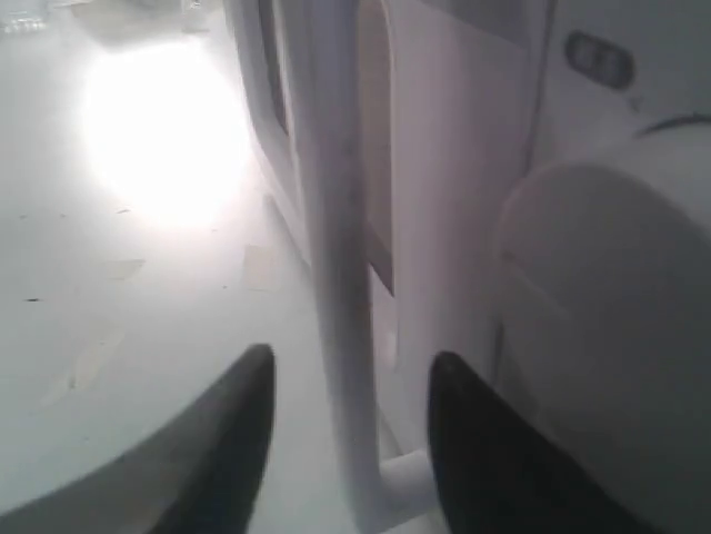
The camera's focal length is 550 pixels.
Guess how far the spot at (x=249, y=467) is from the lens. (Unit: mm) ~96 millimeters.
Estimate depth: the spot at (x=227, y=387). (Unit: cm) ~9.6 centimeters.
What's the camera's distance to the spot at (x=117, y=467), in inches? ~2.8 inches.
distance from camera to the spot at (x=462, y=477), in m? ~0.092 meters.
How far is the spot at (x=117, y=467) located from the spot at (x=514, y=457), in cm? ~5.3 centimeters.
